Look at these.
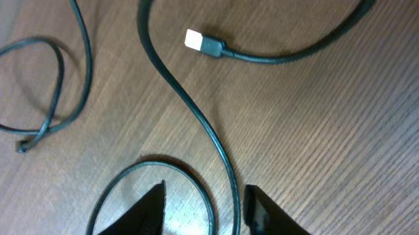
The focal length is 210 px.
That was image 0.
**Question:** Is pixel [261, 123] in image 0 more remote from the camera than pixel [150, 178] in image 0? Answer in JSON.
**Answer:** {"estimate": false}

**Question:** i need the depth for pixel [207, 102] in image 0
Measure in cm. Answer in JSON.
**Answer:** {"estimate_cm": 17.9}

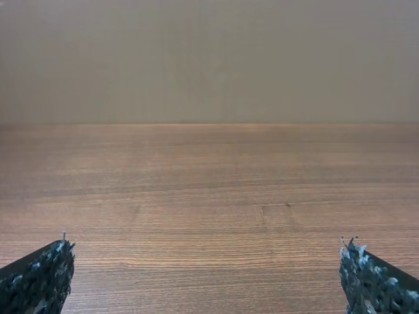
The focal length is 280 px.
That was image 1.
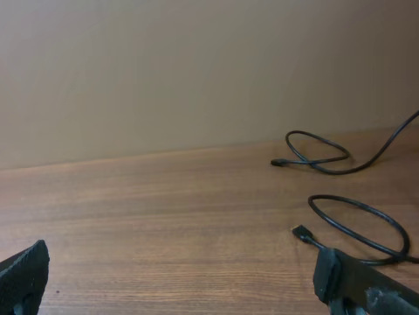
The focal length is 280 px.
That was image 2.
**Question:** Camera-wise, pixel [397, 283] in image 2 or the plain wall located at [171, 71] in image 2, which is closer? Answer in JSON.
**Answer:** {"estimate": "pixel [397, 283] in image 2"}

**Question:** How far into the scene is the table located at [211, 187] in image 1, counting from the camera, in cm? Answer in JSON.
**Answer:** {"estimate_cm": 42.0}

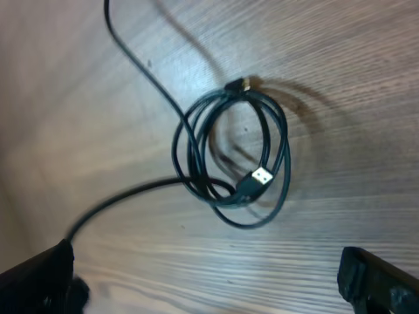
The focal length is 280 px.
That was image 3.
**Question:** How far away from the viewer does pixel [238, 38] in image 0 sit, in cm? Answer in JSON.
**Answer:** {"estimate_cm": 17.2}

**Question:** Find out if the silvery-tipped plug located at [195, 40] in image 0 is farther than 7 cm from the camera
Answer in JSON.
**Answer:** {"estimate": true}

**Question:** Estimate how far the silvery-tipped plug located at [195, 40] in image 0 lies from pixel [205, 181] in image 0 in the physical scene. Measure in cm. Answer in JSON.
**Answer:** {"estimate_cm": 11.8}

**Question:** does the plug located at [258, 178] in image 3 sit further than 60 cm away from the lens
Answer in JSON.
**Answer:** {"estimate": false}

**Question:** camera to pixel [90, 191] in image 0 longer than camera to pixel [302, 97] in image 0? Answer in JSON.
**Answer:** {"estimate": true}

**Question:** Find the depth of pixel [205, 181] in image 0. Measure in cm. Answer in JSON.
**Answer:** {"estimate_cm": 17.7}

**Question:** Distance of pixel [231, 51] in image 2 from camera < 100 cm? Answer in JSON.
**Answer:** {"estimate": true}

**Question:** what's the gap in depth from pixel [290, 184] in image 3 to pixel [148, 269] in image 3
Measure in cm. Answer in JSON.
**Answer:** {"estimate_cm": 19.3}

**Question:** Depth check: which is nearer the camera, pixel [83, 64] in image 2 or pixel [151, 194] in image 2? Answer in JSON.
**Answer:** {"estimate": "pixel [151, 194] in image 2"}

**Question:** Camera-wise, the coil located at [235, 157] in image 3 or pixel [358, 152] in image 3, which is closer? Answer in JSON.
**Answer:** {"estimate": "pixel [358, 152] in image 3"}

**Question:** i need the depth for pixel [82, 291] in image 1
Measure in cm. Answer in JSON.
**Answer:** {"estimate_cm": 27.3}

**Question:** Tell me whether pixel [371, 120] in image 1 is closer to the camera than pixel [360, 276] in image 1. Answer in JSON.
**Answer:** {"estimate": false}

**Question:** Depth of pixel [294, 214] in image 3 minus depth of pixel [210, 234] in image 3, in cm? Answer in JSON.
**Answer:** {"estimate_cm": -7.7}

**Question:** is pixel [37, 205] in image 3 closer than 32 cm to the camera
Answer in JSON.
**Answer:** {"estimate": false}

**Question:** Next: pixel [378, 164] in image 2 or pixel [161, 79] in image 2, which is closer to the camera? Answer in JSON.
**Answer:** {"estimate": "pixel [378, 164] in image 2"}

